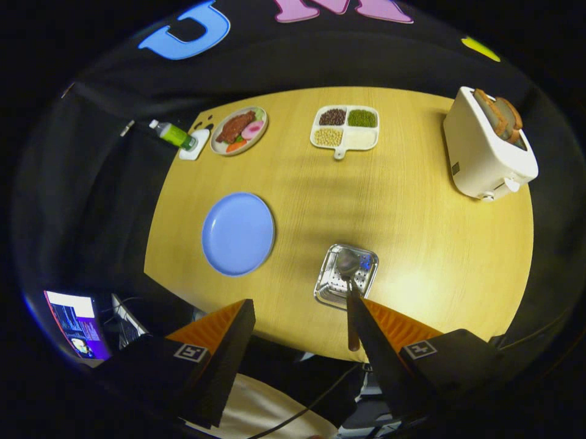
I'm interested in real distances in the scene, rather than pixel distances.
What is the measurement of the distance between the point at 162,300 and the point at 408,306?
1309 mm

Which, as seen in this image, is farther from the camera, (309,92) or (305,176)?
(309,92)

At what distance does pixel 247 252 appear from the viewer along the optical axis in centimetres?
42.7

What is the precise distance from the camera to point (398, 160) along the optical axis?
352mm

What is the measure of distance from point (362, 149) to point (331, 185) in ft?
0.366

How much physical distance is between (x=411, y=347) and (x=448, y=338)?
0.075 ft

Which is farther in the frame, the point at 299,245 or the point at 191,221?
the point at 191,221

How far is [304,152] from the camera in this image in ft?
1.457

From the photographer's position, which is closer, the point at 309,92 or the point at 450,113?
the point at 450,113

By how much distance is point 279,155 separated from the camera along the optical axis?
0.470m

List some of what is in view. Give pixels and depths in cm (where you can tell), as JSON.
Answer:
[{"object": "square silver wire cutlery holder", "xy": [330, 291]}, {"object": "white toaster", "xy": [486, 152]}, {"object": "round blue plate", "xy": [238, 234], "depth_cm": 44.6}, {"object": "round pale wooden table", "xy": [434, 262], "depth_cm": 28.3}, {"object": "white cap", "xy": [154, 124], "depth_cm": 46.3}, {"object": "silver-bowled spoon", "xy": [347, 263]}]

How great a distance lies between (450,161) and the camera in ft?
0.920

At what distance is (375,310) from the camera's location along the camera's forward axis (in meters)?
0.116

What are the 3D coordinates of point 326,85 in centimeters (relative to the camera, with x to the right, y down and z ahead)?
(9.9, -50.8, 50.5)

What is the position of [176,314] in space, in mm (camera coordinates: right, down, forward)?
(-820, 734, 1063)

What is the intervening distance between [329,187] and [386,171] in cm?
12.4

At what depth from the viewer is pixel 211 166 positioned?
558mm

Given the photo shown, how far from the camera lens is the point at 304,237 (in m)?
0.393
